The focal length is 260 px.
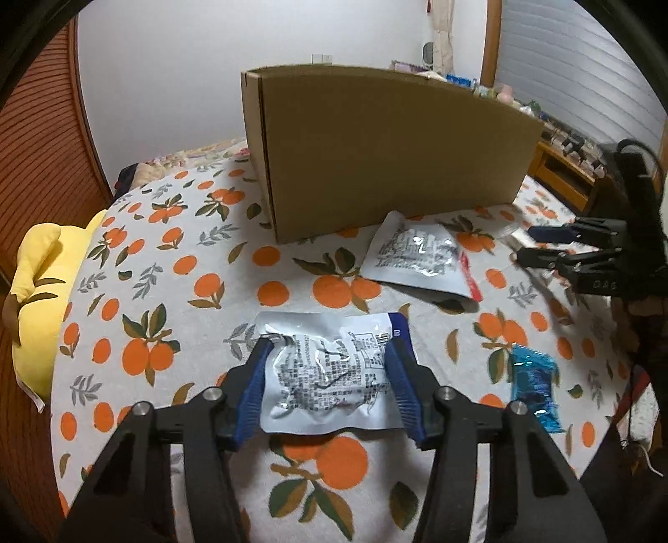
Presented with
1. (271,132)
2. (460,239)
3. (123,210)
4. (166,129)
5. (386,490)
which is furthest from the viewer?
(166,129)

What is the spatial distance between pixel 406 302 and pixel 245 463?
13.1 centimetres

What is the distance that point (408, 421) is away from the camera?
0.074 metres

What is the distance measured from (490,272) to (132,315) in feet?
0.904

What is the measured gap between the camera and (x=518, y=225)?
0.233 meters

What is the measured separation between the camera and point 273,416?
98 millimetres

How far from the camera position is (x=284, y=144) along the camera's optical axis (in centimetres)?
13.2

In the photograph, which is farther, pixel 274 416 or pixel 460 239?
pixel 460 239

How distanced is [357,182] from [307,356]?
12.3 centimetres

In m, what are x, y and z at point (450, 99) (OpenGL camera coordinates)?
(0.083, 0.126, -0.135)

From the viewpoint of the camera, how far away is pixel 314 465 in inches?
3.72

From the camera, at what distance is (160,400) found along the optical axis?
10.7 centimetres

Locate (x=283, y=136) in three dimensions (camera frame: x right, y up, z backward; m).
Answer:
(-0.028, 0.080, -0.128)

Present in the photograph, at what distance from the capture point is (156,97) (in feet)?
3.760

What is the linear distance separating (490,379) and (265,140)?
19.1 cm

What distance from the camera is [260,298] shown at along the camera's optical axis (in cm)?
15.8

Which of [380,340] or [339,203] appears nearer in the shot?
[380,340]
